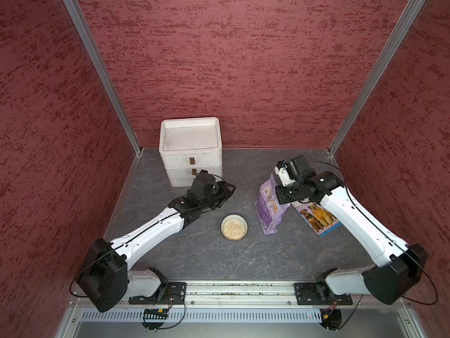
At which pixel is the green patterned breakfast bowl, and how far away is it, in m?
(233, 227), 0.866 m
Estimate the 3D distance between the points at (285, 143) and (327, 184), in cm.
75.3
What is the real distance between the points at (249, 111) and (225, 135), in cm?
20.6
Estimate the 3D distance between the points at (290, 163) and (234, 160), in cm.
58.3
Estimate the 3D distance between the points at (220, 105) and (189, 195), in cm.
57.9
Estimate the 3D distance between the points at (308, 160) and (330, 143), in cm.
19.2
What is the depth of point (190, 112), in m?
1.066
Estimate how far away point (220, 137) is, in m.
0.922
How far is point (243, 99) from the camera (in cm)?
100.8
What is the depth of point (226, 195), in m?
0.700
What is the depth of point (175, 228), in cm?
55.1
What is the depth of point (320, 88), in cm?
96.8
